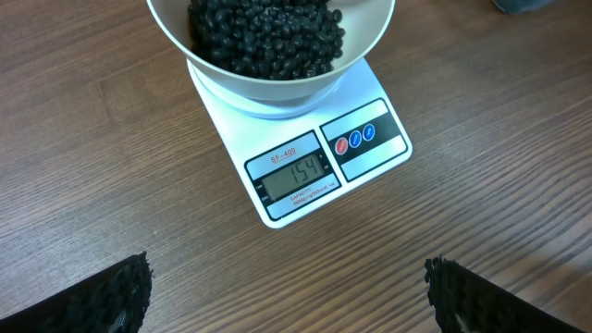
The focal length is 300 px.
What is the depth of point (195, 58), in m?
0.175
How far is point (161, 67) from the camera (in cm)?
28.2
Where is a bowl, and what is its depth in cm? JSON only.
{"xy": [366, 13], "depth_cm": 23.3}
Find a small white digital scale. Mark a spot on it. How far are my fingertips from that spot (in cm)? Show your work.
Where the fingertips would meet: pixel (294, 273), depth ≈ 9.5 cm
Small white digital scale: pixel (305, 156), depth ≈ 25.7 cm
Ahead = object depth - fingertip depth = 25.7 - 9.5 = 16.2 cm
Right of the fingertips ≈ 0.8 cm
Down from the fingertips ≈ -4.3 cm
Distance = √(ahead² + right² + down²) = √(16.2² + 0.8² + (-4.3)²) = 16.8 cm
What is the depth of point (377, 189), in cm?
27.9
